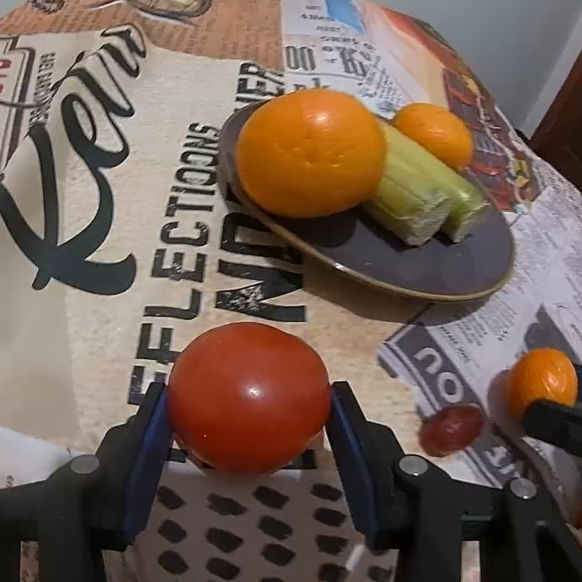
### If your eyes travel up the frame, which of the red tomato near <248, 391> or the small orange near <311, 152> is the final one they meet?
the small orange

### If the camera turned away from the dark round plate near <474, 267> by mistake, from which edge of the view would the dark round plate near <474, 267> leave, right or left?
right

